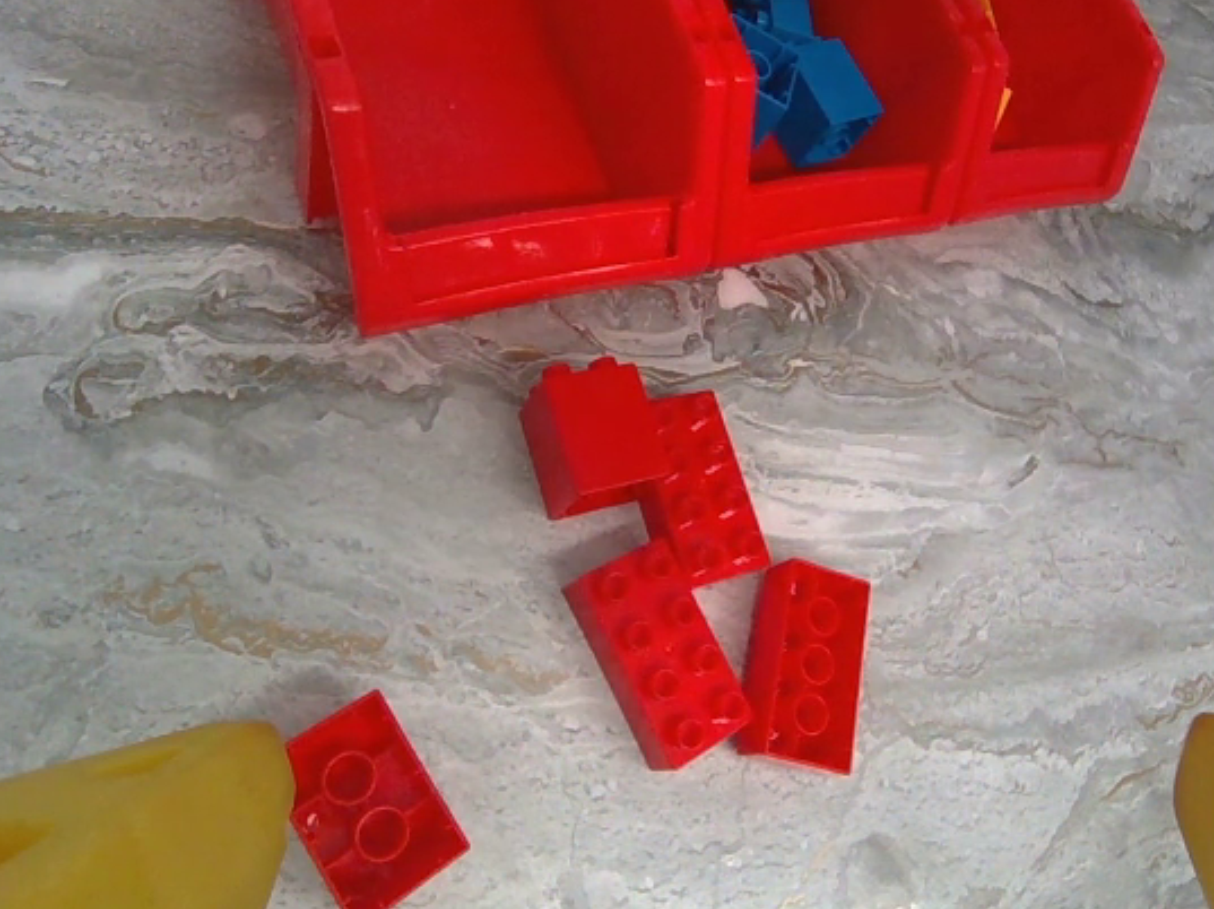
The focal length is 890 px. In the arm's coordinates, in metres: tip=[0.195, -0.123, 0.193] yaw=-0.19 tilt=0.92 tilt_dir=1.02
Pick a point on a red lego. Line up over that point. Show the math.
Red lego: pixel (376, 828)
Going straight down, the gripper lands at: (448, 787)
Offset right in the image ≈ -0.019 m
Offset up in the image ≈ -0.010 m
Image right, in the arm's axes = (cos(yaw), sin(yaw)) = (cos(-0.19), sin(-0.19)) = (0.982, -0.189)
Image up, in the arm's axes = (-sin(yaw), cos(yaw)) = (0.189, 0.982)
Move = offset right × image right + offset up × image up = -0.019 × (0.982, -0.189) + (-0.010) × (0.189, 0.982) = (-0.021, -0.006) m
Target = tip + move = (0.195, -0.123) + (-0.021, -0.006) = (0.174, -0.129) m
Length of the move = √((-0.021)² + (-0.006)²) = 0.022 m
Lined up before the move (within 0.02 m)? 0.022 ≥ 0.02, so no
